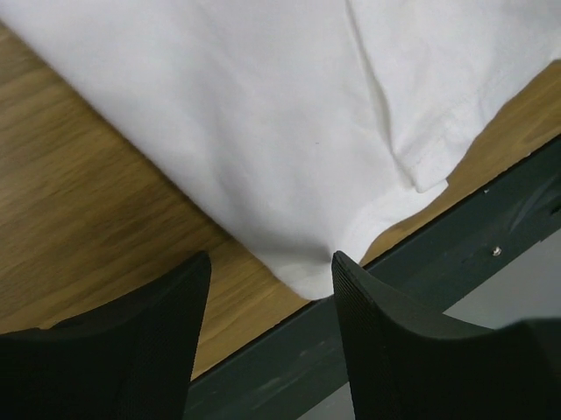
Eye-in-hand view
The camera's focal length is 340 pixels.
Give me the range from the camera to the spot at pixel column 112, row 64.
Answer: Its depth is about 10 centimeters.
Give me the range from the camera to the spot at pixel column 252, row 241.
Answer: Its depth is about 15 centimeters.
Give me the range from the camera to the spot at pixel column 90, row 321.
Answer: Its depth is about 7 centimeters.
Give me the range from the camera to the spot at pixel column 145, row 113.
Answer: Its depth is about 10 centimeters.
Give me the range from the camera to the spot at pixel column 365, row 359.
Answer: Its depth is about 9 centimeters.
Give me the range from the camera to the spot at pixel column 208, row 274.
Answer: Its depth is about 14 centimeters.
